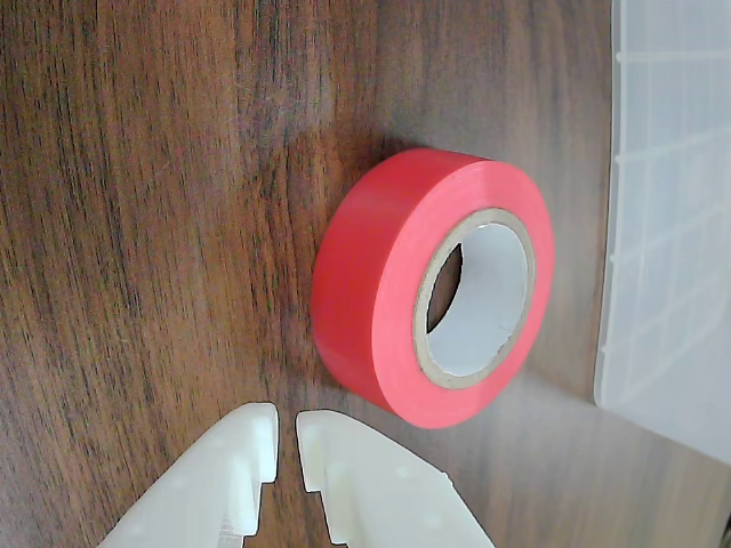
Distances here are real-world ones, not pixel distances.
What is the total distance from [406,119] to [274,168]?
39 millimetres

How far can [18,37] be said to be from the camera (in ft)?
0.216

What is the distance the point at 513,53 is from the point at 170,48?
10.6 centimetres

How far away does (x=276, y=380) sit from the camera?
4.87 inches

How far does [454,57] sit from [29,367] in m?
0.126

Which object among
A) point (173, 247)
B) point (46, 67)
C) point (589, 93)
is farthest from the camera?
point (589, 93)

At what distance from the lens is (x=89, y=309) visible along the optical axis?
89 mm

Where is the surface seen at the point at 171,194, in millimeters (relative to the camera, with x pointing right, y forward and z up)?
(-35, 94, 12)

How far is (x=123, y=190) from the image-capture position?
0.088 m

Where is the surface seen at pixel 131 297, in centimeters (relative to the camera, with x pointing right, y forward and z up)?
(-4.4, 9.5, -0.7)

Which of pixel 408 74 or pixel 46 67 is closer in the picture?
pixel 46 67

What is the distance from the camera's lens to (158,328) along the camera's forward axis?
100 mm

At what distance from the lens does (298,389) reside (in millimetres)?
129

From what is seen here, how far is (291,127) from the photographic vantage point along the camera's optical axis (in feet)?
0.351

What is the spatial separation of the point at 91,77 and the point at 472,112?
0.337 feet

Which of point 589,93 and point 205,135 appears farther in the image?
point 589,93

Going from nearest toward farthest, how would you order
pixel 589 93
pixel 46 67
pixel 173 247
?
pixel 46 67 → pixel 173 247 → pixel 589 93

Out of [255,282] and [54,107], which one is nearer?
[54,107]

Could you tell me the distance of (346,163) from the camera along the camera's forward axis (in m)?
0.119

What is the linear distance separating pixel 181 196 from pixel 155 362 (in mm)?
35

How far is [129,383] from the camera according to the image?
9.9 cm

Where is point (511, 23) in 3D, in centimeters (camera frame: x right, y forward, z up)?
(4.8, 14.2, 7.3)
